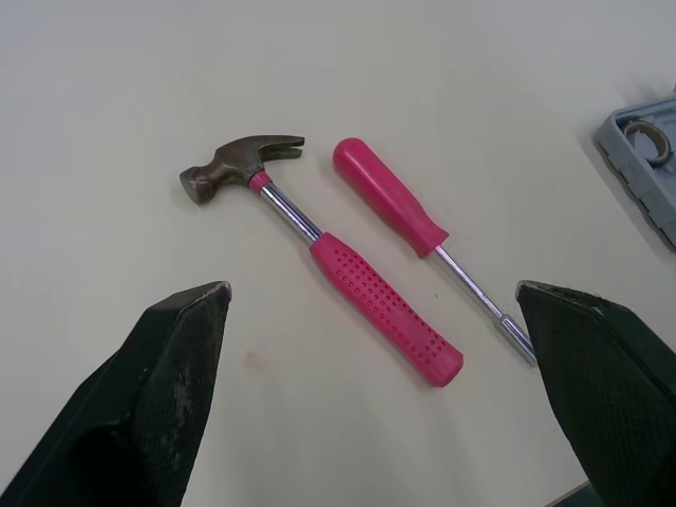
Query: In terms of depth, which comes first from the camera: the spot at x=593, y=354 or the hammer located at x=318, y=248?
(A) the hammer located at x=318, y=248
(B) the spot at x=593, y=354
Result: B
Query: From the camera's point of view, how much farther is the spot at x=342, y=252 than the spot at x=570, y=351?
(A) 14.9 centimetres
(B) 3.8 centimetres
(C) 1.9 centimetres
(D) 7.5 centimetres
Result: A
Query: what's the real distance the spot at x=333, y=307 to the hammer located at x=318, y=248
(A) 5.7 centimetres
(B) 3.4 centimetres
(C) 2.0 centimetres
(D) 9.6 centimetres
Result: B
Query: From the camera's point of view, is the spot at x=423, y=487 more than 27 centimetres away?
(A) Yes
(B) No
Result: B
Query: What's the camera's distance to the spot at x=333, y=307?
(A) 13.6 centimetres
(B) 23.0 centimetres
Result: B
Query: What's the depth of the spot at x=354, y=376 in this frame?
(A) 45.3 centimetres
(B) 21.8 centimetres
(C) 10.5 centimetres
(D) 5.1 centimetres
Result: B
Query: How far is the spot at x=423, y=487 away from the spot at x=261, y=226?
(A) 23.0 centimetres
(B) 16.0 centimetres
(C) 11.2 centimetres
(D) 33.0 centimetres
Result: B
